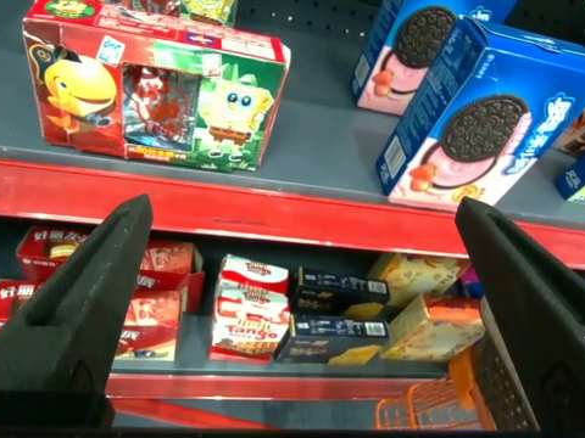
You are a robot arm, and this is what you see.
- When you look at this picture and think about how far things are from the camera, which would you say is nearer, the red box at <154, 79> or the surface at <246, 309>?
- Measured from the camera, the closer of the red box at <154, 79> and the surface at <246, 309> is the red box at <154, 79>.
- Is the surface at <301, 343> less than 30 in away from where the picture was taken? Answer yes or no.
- Yes
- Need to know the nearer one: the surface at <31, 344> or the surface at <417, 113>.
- Checking the surface at <31, 344> against the surface at <417, 113>, the one with less depth is the surface at <31, 344>.
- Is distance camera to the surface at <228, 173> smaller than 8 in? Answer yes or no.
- No
